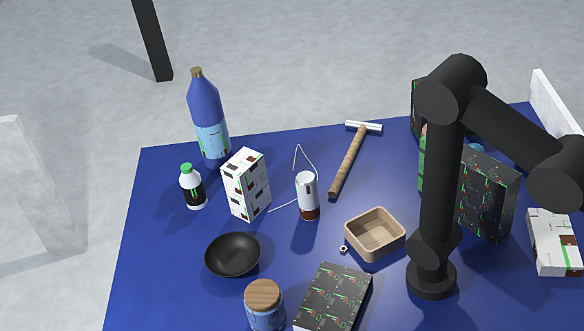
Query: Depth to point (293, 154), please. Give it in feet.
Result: Approx. 5.6ft.
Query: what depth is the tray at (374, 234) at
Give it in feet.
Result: Approx. 4.7ft.
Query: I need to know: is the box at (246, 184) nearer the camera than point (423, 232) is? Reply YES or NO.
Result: NO.
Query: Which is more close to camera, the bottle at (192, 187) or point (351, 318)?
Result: Point (351, 318).
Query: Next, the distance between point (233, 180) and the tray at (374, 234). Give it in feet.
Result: Approx. 1.2ft.
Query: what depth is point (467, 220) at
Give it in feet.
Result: Approx. 4.6ft.
